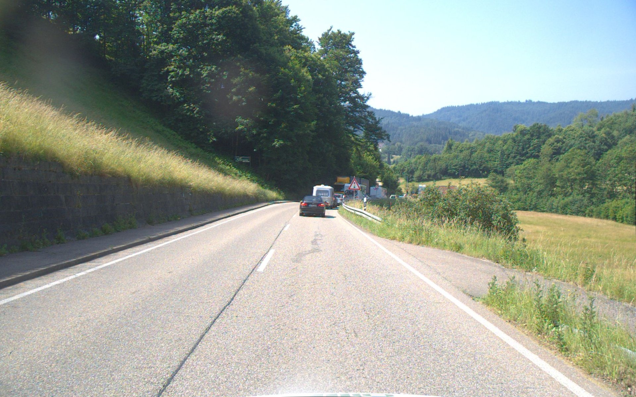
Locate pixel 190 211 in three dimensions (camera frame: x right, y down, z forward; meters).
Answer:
(-7.00, 0.81, 28.27)

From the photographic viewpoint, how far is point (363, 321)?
639cm

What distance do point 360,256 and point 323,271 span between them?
2716 mm

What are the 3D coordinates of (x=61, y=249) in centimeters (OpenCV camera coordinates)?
(-595, 117, 1217)

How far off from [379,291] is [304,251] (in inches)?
226

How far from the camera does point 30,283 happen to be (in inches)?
332

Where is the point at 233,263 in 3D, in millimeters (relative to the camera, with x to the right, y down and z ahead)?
(-1922, 1384, 11393)

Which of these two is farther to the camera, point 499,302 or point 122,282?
point 122,282

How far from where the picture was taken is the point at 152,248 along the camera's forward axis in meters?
13.9

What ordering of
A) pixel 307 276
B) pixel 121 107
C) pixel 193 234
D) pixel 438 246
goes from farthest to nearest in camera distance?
pixel 121 107 > pixel 193 234 > pixel 438 246 > pixel 307 276

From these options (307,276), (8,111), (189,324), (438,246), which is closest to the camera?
(189,324)

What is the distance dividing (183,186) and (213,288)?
1990 centimetres

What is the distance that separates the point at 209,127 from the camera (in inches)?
2756

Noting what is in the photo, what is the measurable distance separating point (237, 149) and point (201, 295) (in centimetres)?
6823

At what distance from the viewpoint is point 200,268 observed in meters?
10.6

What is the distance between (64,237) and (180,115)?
57.3 m

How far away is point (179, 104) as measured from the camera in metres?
70.2

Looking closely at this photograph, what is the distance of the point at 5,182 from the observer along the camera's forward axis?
11420 millimetres

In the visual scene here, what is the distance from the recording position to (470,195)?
27218 mm

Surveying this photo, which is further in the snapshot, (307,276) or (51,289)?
(307,276)

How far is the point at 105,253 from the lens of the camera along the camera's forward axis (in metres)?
12.3

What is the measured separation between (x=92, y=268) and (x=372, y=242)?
9217mm
